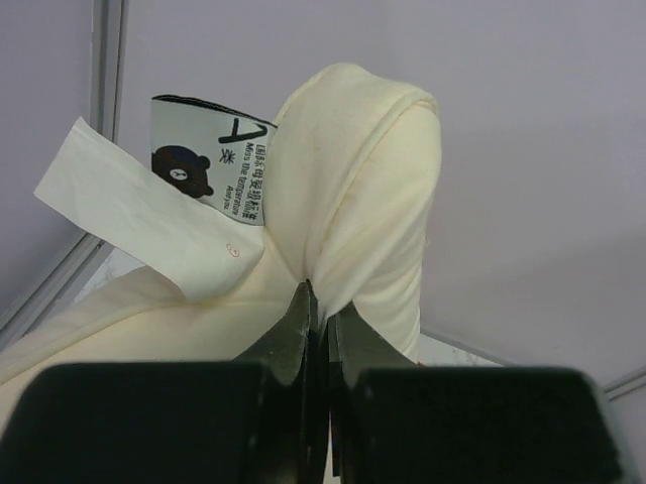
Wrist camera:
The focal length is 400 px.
how far away is the point at (460, 84) from the camera in this shot
Answer in centimeters.
=> 53
distance from camera to the point at (64, 28)? Answer in centimeters.
=> 45
i need the depth for the point at (460, 45)
Answer in centimeters.
=> 50
